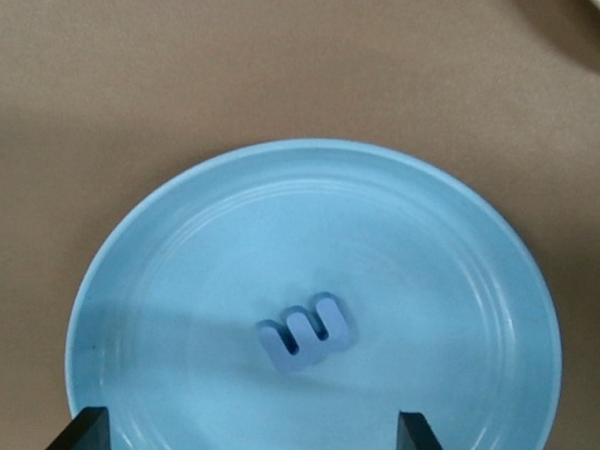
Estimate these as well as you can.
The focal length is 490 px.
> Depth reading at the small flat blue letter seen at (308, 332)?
It's 7.9 inches away.
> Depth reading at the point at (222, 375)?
It's 8.4 inches away.
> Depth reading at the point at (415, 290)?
It's 8.1 inches away.
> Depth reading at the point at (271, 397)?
It's 8.5 inches away.
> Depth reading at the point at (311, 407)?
It's 8.6 inches away.
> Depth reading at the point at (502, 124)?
It's 7.9 inches away.
